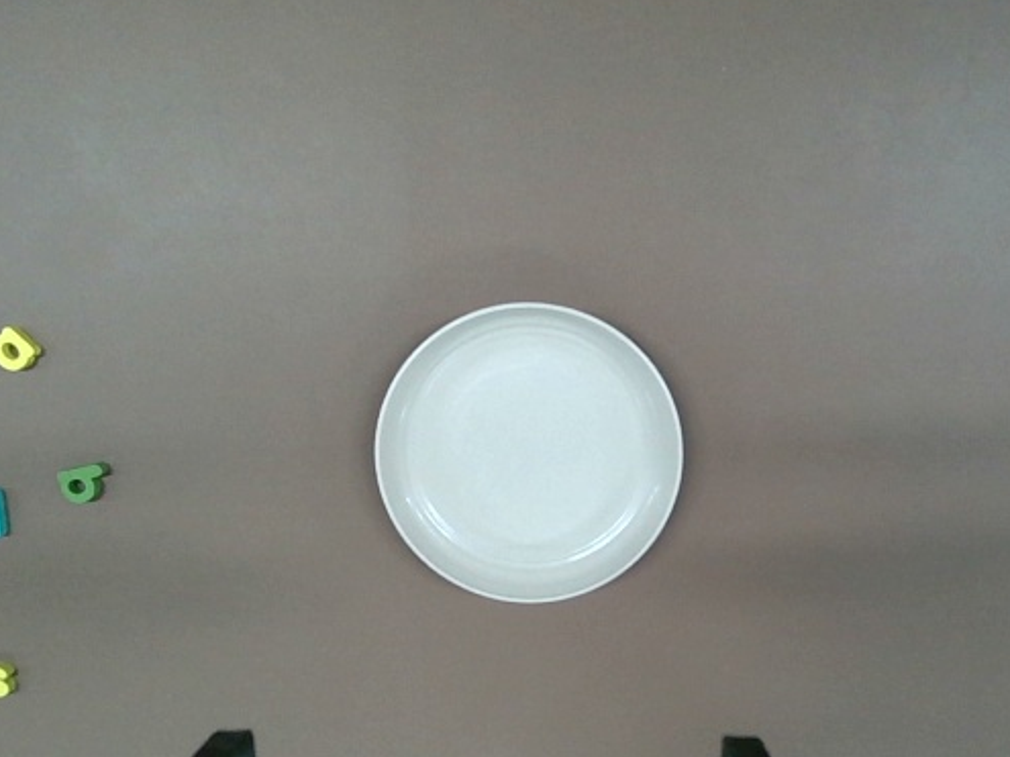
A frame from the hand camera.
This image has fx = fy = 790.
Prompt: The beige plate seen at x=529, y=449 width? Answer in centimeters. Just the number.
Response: 20.1

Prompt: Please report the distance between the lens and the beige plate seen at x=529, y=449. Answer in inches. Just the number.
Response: 20.8

